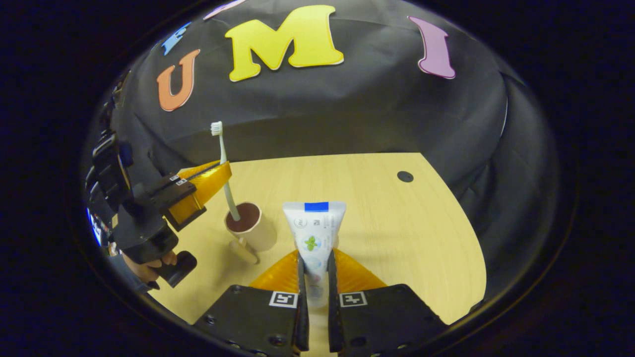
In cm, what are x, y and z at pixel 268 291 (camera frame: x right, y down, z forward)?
(-2.9, 6.9, 6.7)

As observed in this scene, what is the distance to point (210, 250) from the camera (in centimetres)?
28.6

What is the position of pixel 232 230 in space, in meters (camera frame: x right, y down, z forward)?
(-0.157, 0.096, 0.248)

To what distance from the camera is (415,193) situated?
39.6 centimetres

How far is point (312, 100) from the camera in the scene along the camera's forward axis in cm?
40.3

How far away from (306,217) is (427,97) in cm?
52.5

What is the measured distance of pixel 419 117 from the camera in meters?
0.404

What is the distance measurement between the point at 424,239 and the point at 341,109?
44.9cm

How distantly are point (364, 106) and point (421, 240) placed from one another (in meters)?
0.430

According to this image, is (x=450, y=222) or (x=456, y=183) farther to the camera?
(x=456, y=183)

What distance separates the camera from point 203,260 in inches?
10.29

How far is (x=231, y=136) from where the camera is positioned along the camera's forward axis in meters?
0.491

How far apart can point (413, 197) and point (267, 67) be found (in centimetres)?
60.2

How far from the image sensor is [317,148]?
53.9 centimetres

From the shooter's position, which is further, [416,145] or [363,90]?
[416,145]

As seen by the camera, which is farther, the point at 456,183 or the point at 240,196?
the point at 456,183

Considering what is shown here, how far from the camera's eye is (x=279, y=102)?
411 mm
